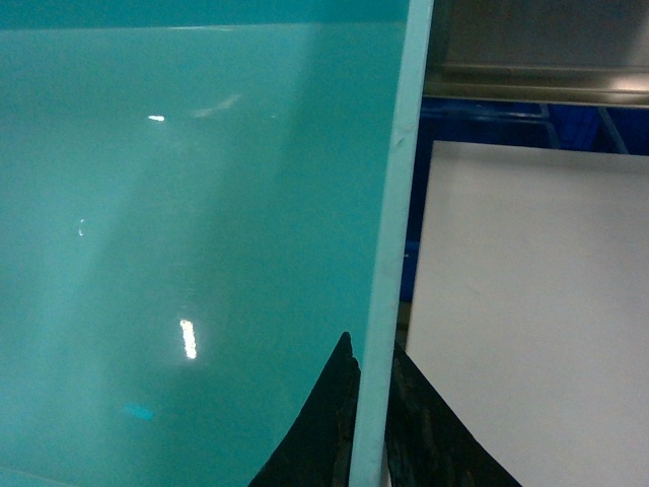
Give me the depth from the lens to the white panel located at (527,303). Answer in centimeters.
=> ~35.0 cm.
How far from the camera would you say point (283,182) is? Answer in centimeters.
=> ~17.5 cm.
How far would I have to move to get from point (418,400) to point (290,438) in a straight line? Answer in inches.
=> ~1.0 in.
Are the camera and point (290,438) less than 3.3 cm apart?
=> No.
